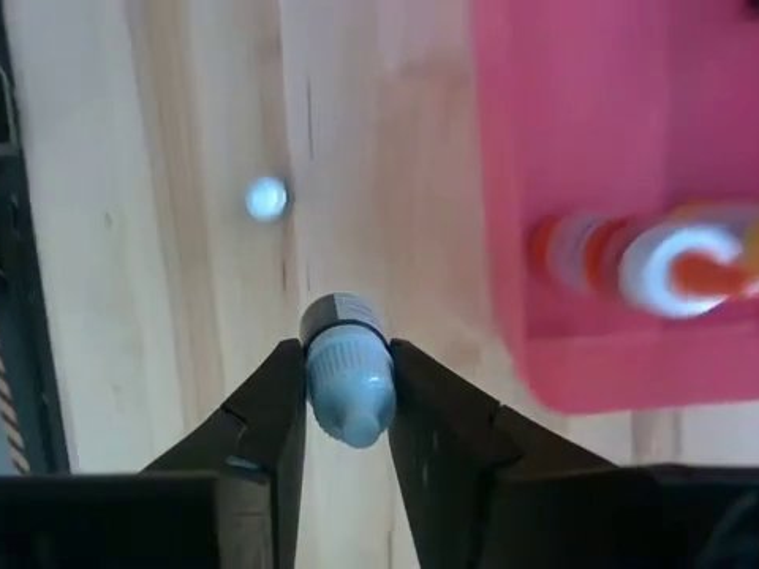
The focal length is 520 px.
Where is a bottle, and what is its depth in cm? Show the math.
Location: (661, 266)
Endpoints: (645, 310), (651, 224)
Apparent span = √((651 − 645)² + (310 − 224)²) = 86 px
Physical span ≈ 2.8 cm
Depth = focal length × physical span ÷ apparent span = 520 × 2.8 ÷ 86 = 16.9 cm
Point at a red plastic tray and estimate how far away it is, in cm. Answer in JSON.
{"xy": [647, 94], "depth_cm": 23.5}
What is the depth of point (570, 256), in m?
0.206
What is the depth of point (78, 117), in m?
0.259
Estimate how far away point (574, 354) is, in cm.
25.6
